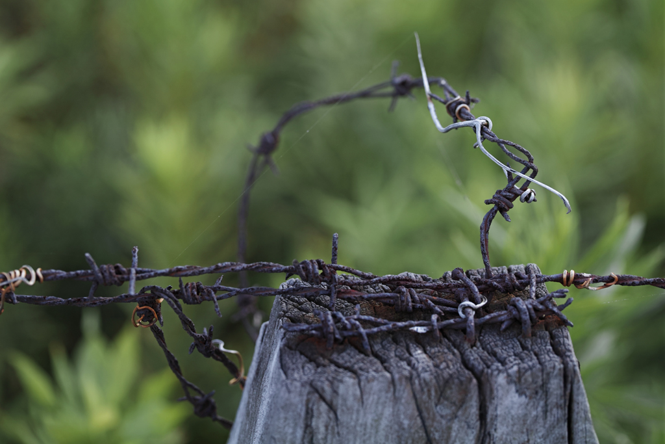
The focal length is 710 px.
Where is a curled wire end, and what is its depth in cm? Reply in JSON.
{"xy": [240, 363], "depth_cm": 34.2}
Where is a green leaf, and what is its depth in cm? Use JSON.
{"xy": [33, 379], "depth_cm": 44.6}
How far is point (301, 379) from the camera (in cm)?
26.1
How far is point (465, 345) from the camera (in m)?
0.271
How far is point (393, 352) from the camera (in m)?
0.269
